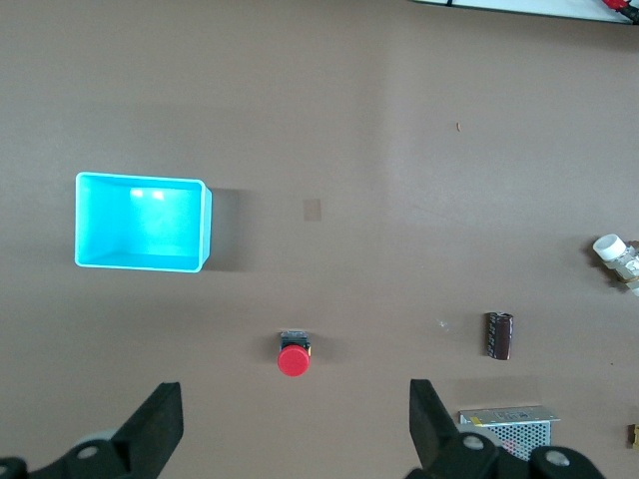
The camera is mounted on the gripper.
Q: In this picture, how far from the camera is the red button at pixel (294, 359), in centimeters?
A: 46.4
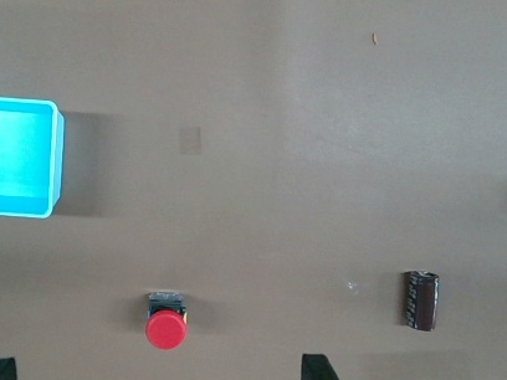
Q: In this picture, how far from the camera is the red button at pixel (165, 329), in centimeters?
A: 46.0
